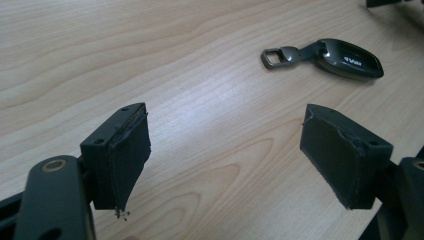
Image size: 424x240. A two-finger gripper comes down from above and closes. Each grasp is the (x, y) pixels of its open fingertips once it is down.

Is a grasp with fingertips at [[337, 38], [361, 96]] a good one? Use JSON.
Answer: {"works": true}

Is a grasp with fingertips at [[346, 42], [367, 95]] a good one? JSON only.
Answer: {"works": true}

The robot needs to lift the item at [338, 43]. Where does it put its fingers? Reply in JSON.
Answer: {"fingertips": [[315, 38], [328, 81]]}

